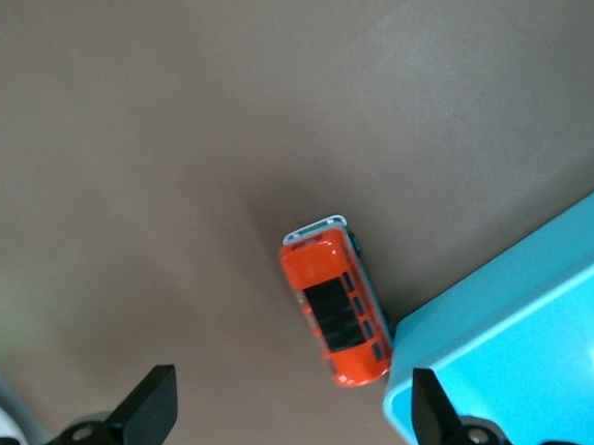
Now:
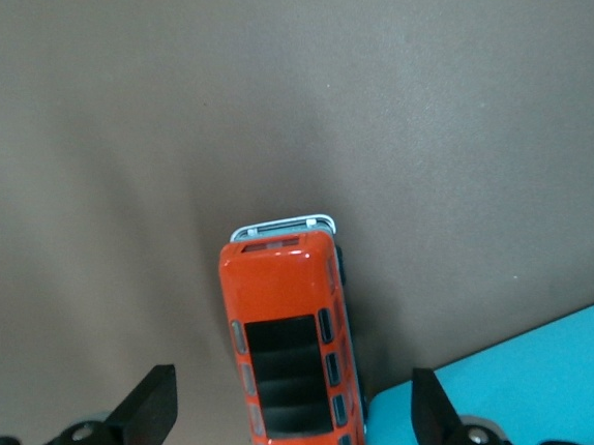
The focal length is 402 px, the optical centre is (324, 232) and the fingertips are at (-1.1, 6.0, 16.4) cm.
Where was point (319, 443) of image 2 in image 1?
[359, 350]
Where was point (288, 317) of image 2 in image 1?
[325, 281]
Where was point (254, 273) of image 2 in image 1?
[301, 260]
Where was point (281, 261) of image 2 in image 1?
[315, 250]
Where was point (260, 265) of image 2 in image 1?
[303, 255]
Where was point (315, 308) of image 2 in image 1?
[339, 273]
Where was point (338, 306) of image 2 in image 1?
[355, 269]
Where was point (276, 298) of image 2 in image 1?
[316, 271]
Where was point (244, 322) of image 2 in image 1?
[302, 289]
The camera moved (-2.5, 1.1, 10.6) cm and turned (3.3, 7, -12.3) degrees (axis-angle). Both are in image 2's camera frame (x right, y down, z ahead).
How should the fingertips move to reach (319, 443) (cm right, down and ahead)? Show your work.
Same point in image 1: (359, 350)
Lens distortion: small
Corrected for the turn = (359, 350) rotated by (-3.3, -7, 12.3) degrees = (281, 375)
Disparity in y = 375 − 443 = -68 px
Pixels from centre = 375 − 232 = 143 px
Depth = (focal length × move down − pixels from centre × move ahead) ÷ disparity = (402 × 1.1 − 143 × 10.6) ÷ (-68) = (442.2 − 1515.8) ÷ (-68) = -1073.6 ÷ (-68) = 15.8 cm
Right of the camera = (x − centre x) × depth ÷ focal length = (319 − 324) × 15.8 ÷ 402 = -0.2 cm
Down from the camera = (y − centre y) × depth ÷ focal length = (443 − 232) × 15.8 ÷ 402 = 8.3 cm
From the fingertips = (right, down, depth) − fingertips = (-0.2, 8.3, 15.8) − (-1.1, 6.0, 16.4) = (0.9, 2.3, -0.6) cm
Would the fingertips close on that exact spot? no
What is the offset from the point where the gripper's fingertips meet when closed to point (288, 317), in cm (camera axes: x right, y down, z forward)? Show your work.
Same point in image 1: (325, 281)
Lens distortion: small
Corrected for the turn = (325, 281) rotated by (-3.3, -7, 12.3) degrees = (263, 299)
Disparity in x = 263 − 288 = -25 px
Pixels from centre = 263 − 324 = -61 px
Depth = (focal length × move right − pixels from centre × move ahead) ÷ disparity = (402 × (-2.5) − (-61) × 10.6) ÷ (-25) = (-1005 − (-646.6)) ÷ (-25) = -358.4 ÷ (-25) = 14.3 cm
Right of the camera = (x − centre x) × depth ÷ focal length = (288 − 324) × 14.3 ÷ 402 = -1.3 cm
Down from the camera = (y − centre y) × depth ÷ focal length = (317 − 232) × 14.3 ÷ 402 = 3.0 cm
From the fingertips = (right, down, depth) − fingertips = (-1.3, 3.0, 14.3) − (-1.1, 6.0, 16.4) = (-0.2, -3.0, -2.1) cm
Would the fingertips close on that exact spot? no
